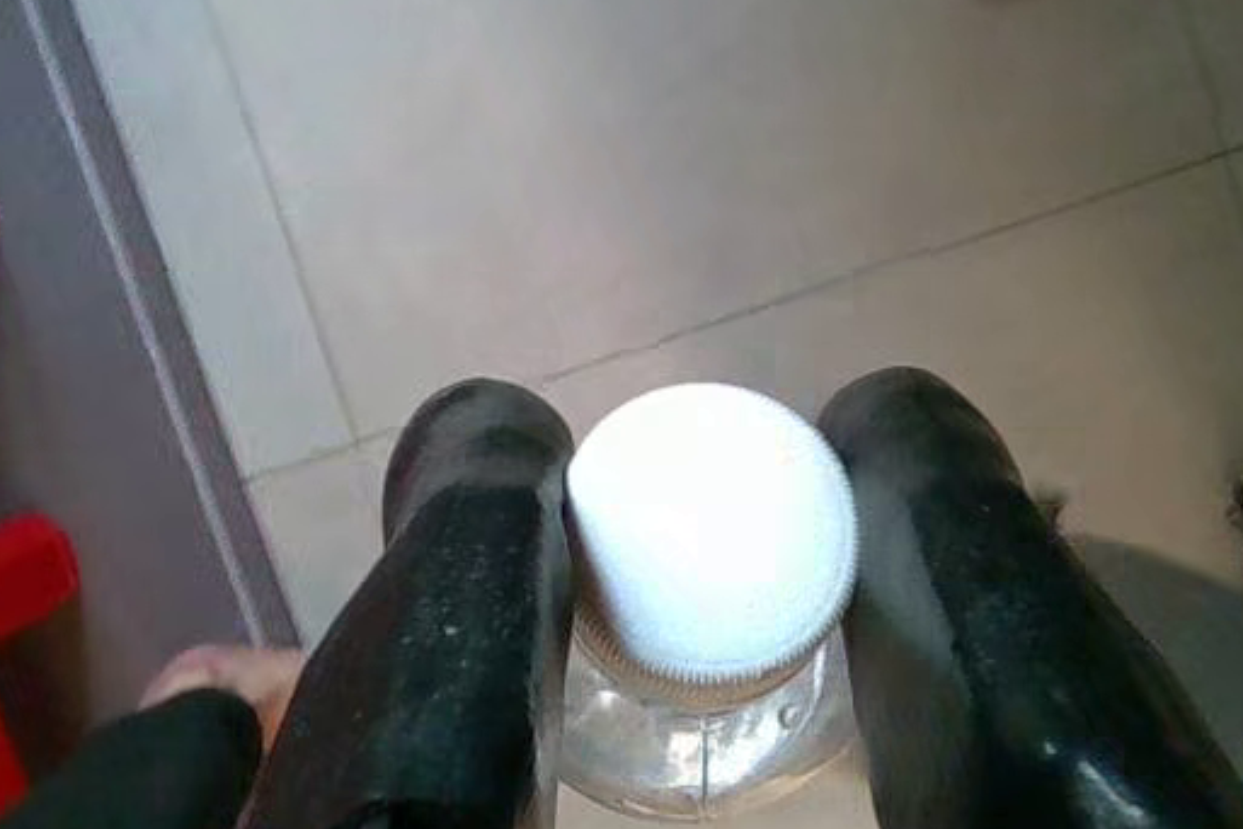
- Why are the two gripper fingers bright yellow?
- They aren't yellow; they're black.
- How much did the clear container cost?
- The photo can't show what the container cost.
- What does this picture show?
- Two black gripper fingers are on either side of a clear container with a lid, above a tiled floor, with part of a hand and something red at the left.
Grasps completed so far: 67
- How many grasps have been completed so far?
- 67 grasps
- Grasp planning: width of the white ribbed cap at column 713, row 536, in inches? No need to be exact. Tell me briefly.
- The breadth of the white ribbed cap at column 713, row 536 is about 1 inch.
